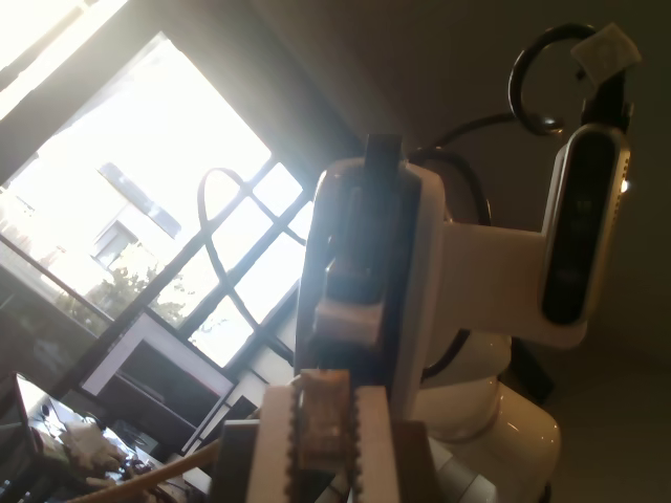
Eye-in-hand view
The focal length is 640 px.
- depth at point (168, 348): 2.08 m
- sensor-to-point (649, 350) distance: 3.09 m
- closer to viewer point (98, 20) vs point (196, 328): Point (98, 20)
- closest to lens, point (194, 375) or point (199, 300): Point (194, 375)
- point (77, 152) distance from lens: 2.77 m
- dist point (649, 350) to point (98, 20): 2.86 m
